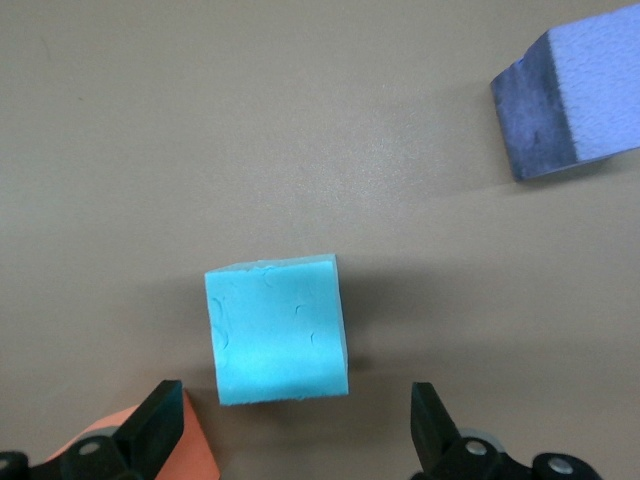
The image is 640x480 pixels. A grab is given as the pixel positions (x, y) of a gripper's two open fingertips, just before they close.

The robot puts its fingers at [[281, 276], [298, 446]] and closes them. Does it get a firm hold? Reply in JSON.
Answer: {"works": false, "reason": "finger_hits_object"}

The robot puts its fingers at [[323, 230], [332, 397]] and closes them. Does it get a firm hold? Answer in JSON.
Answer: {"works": true}

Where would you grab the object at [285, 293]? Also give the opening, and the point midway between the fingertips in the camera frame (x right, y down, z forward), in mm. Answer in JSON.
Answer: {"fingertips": [[208, 327], [361, 312]], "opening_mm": 78, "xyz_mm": [-19, 38, 195]}

